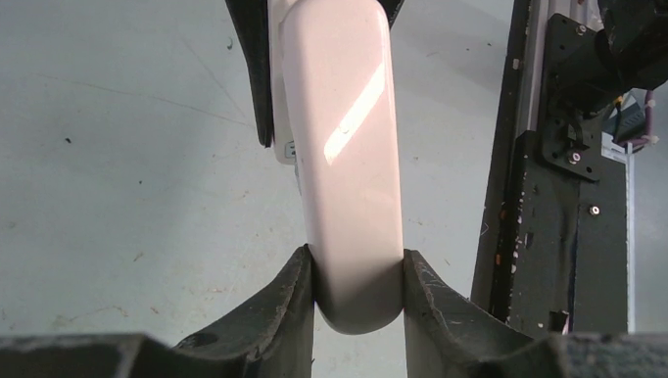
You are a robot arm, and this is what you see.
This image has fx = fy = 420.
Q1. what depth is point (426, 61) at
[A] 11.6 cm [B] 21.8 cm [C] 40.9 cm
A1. [C] 40.9 cm

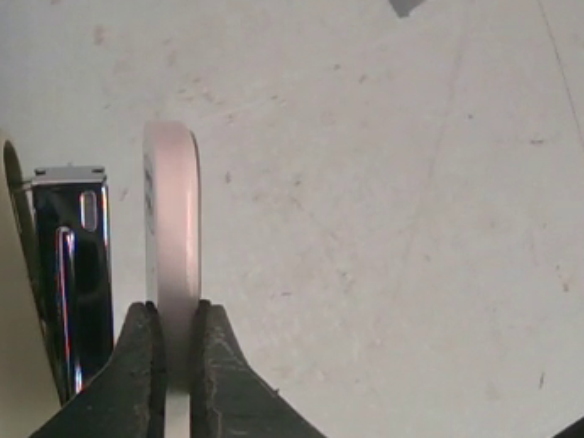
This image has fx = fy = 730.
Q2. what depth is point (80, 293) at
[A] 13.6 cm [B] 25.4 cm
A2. [A] 13.6 cm

